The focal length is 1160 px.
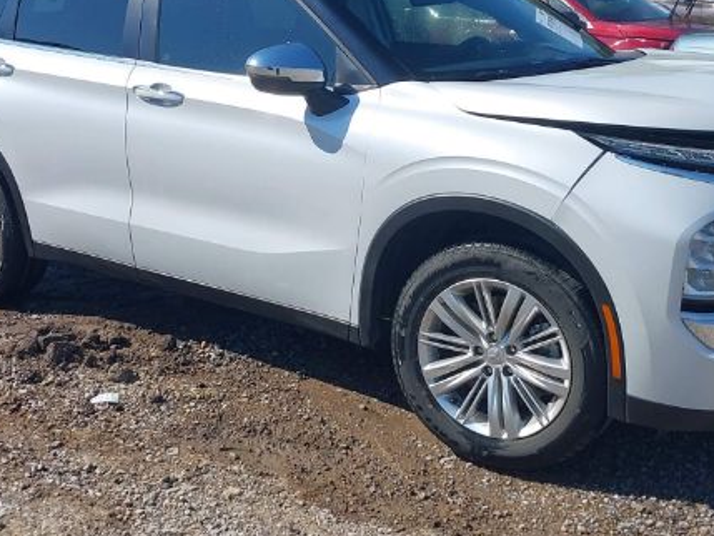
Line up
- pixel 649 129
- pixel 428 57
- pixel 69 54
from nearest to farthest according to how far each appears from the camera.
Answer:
1. pixel 649 129
2. pixel 428 57
3. pixel 69 54

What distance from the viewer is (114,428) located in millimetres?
4426

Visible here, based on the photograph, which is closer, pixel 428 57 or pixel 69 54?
pixel 428 57

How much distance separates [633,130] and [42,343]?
2.87 m

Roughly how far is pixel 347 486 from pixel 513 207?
1106 millimetres

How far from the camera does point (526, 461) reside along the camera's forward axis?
395 cm

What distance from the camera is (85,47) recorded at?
5.08 m

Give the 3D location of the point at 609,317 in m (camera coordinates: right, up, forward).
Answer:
(0.78, -0.15, 3.65)

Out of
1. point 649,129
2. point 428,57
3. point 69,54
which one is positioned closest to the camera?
point 649,129

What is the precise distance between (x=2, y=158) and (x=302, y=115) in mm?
1855

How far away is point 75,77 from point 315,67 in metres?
1.45

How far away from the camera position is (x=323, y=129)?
13.8 ft

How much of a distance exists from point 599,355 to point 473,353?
0.47m

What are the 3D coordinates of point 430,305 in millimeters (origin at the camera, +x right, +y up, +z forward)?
(253, -128, 4054)

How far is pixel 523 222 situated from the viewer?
3.77m

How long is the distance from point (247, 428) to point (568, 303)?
1393mm

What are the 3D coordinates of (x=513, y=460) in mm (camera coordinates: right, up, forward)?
(524, -642, 3972)

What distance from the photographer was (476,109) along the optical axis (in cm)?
392

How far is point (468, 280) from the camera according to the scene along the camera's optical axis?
3.95m

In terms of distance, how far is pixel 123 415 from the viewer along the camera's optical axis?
179 inches

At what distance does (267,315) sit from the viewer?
4577mm

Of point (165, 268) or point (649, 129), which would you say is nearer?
point (649, 129)

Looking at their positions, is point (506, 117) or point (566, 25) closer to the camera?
point (506, 117)
